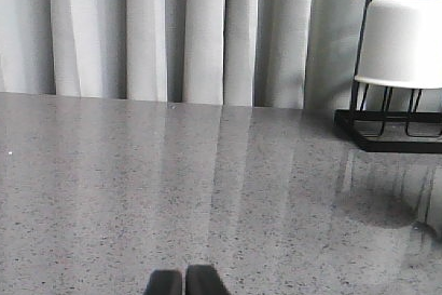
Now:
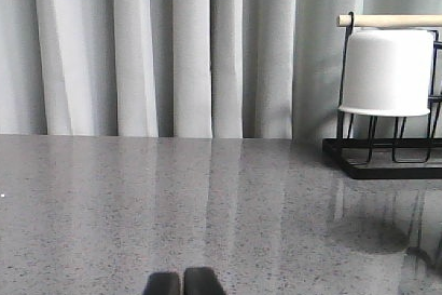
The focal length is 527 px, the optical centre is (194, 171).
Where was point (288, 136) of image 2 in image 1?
[299, 106]
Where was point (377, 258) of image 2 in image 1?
[387, 230]
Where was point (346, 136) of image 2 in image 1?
[359, 108]
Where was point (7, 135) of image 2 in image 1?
[15, 94]
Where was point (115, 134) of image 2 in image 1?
[124, 97]
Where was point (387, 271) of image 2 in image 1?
[396, 243]
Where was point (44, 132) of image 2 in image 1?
[52, 92]
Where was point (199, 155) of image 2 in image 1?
[209, 121]
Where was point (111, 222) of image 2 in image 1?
[119, 183]
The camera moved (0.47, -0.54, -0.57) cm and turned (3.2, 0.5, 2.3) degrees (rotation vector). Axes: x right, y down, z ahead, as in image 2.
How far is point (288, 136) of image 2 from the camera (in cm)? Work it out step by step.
Match in image 1: (299, 106)
Lens distortion: small
With the camera's turn undone = (299, 106) rotated by (-3.2, -0.5, -2.3) degrees = (292, 132)
Parallax in x = 292 - 288 = 4 px, too small to triangulate
Depth ≈ 78.8 cm
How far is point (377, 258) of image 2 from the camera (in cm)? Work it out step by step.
Match in image 1: (387, 230)
Lens distortion: small
With the camera's turn undone = (387, 230) rotated by (-3.2, -0.5, -2.3) degrees = (386, 252)
Parallax in x = 386 - 377 = 9 px, too small to triangulate
Depth ≈ 42.0 cm
